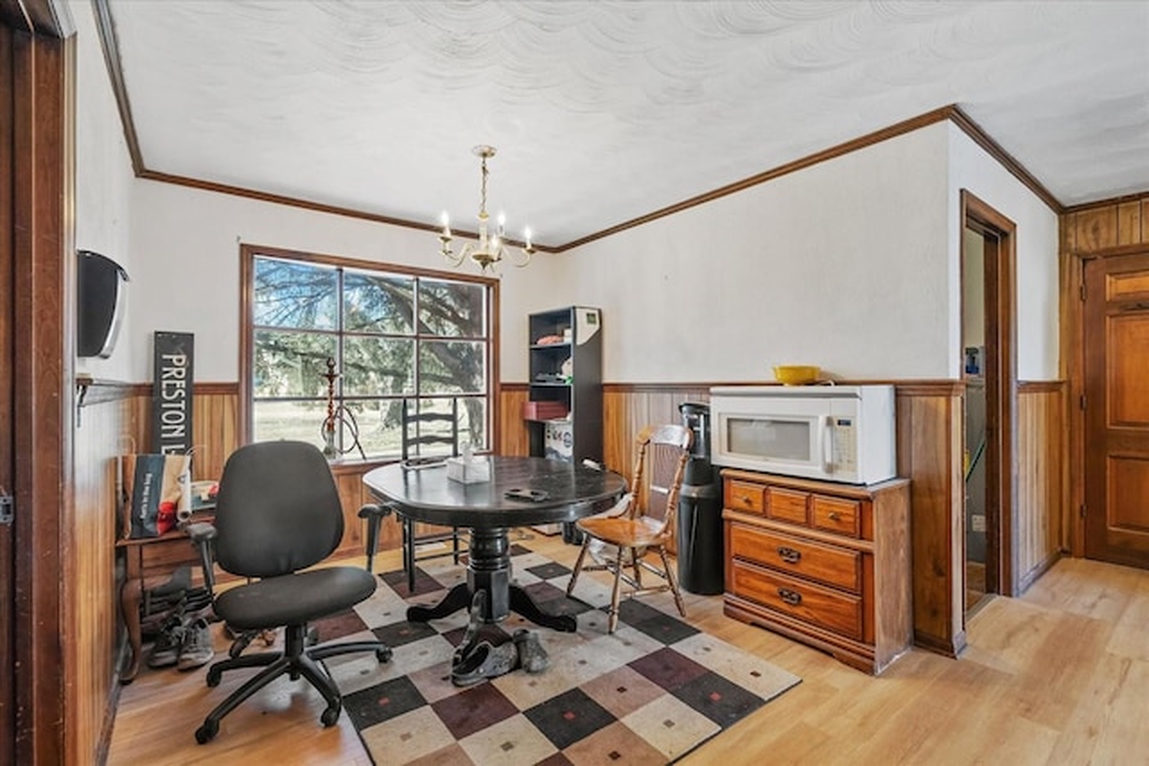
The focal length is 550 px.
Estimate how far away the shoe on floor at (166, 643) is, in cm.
250.8
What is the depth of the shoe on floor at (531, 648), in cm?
241.2
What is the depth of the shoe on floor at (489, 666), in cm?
232.4
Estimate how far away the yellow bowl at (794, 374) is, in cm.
294.7
